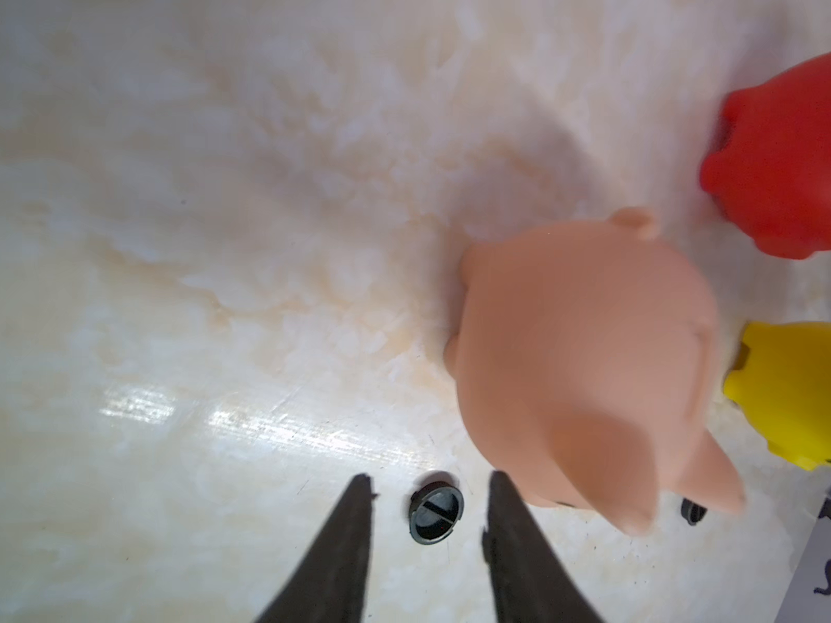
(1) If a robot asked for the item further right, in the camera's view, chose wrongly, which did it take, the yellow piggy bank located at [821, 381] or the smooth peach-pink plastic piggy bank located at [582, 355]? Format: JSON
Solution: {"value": "the smooth peach-pink plastic piggy bank"}
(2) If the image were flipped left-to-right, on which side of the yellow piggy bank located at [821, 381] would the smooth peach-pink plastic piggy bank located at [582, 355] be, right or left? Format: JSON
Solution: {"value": "right"}
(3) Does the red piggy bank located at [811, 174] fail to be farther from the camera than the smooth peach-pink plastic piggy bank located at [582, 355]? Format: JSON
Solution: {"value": "no"}
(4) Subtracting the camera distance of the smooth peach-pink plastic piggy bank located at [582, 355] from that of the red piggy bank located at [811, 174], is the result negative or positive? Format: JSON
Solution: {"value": "positive"}
